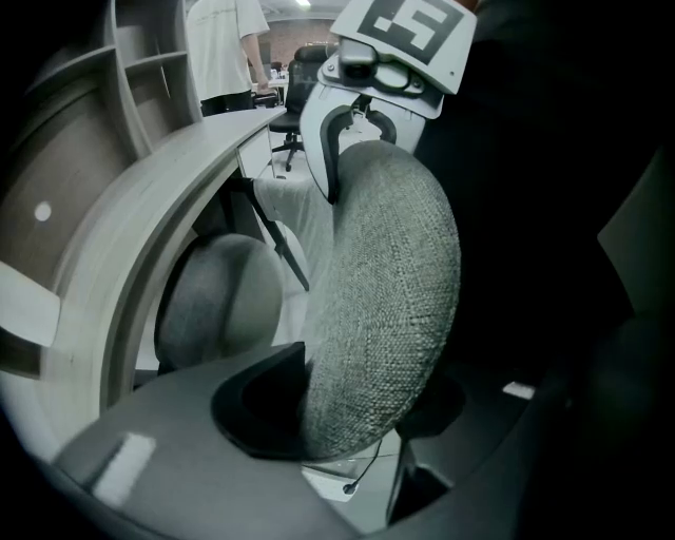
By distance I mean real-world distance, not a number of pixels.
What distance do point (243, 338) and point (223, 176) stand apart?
0.389 m

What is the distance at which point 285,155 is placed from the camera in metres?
1.516

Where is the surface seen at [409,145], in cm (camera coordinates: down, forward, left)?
(-10.4, 10.8, -6.0)

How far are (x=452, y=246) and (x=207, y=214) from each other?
0.736 metres

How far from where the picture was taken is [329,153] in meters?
0.125

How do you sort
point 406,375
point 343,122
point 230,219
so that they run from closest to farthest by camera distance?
point 406,375
point 343,122
point 230,219

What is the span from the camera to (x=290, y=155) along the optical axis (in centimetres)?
137.5

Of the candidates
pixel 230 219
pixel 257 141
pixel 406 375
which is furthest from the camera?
pixel 230 219

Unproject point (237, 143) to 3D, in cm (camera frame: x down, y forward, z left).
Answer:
(-26.7, 25.5, 21.5)

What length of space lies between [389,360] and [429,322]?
0.74 inches

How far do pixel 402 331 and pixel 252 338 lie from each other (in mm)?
400

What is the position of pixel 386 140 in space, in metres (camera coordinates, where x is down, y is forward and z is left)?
(-0.115, 0.118, -0.044)

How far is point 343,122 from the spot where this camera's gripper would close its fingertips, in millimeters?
194

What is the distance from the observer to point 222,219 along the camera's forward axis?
20.52 inches

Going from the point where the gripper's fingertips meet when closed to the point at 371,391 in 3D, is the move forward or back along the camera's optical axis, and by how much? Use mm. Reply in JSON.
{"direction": "back", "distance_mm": 63}

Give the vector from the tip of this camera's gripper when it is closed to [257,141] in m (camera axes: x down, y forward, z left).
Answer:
(-0.458, 0.286, 0.264)

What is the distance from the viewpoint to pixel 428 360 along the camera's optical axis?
4.4 cm

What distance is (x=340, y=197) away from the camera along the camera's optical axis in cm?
14.1

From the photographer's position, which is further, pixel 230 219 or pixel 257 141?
pixel 230 219

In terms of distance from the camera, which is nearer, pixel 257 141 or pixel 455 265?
pixel 455 265

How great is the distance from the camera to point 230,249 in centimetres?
41.6

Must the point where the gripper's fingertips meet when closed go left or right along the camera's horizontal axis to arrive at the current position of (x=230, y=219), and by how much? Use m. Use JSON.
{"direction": "left", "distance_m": 0.414}

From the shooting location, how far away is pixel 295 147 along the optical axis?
1.410 meters

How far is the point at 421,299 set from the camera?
52mm

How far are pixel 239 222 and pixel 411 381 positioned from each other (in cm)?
65.9
